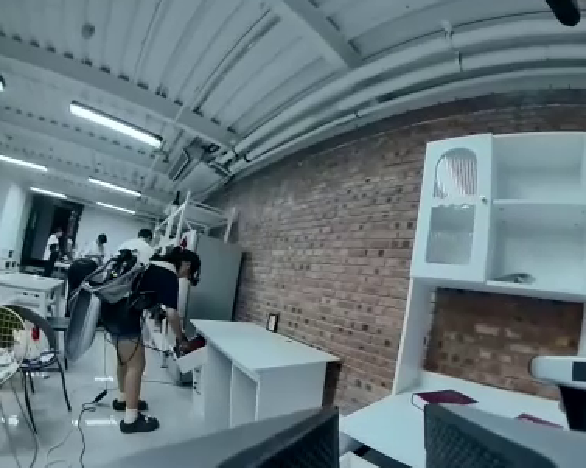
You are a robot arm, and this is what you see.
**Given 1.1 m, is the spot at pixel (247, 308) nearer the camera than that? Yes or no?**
No

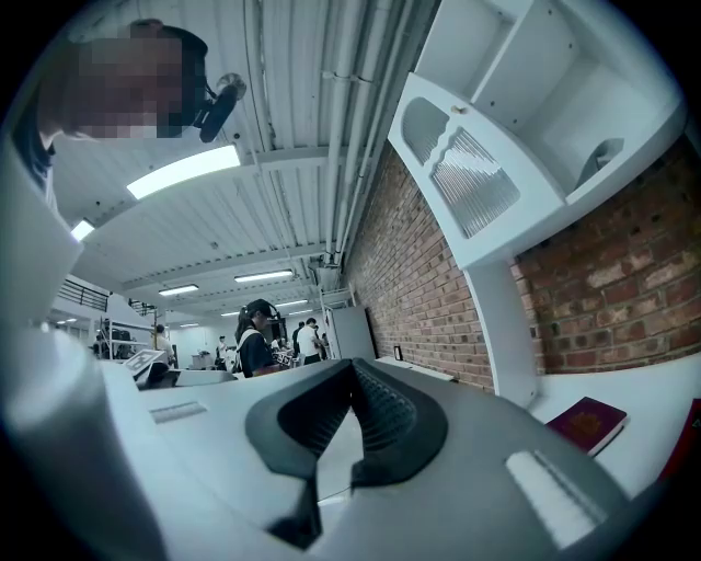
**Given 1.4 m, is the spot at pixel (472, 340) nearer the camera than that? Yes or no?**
Yes

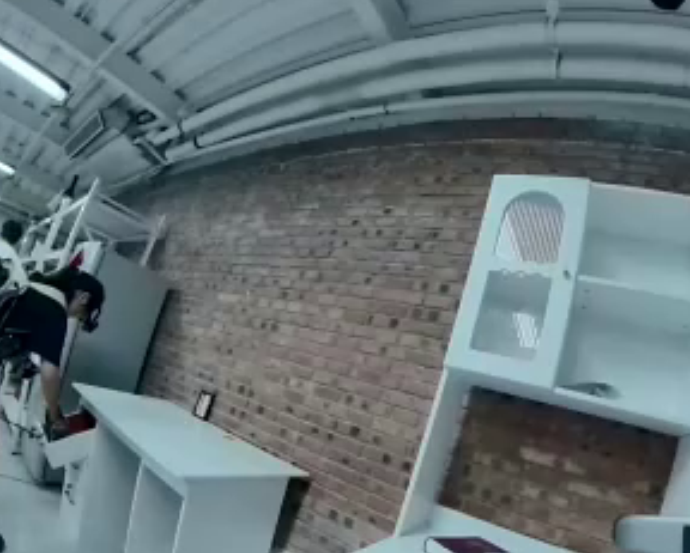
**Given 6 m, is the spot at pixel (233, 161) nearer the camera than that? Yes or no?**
Yes

